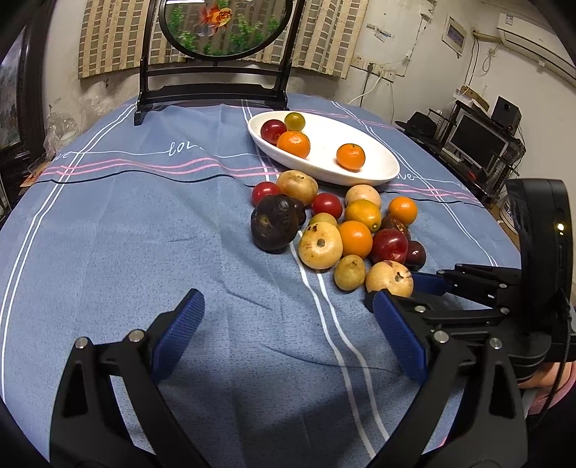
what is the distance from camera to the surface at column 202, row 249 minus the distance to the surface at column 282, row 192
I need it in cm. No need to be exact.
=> About -6 cm.
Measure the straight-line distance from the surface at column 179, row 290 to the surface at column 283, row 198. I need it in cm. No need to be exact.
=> About 11 cm.
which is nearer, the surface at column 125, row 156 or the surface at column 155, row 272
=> The surface at column 155, row 272.
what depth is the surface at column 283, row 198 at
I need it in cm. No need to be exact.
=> About 18 cm.
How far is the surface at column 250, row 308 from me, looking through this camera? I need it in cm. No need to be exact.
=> About 14 cm.
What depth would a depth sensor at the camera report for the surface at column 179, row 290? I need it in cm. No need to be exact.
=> About 14 cm.
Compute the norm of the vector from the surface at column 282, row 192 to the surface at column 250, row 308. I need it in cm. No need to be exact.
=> About 12 cm.
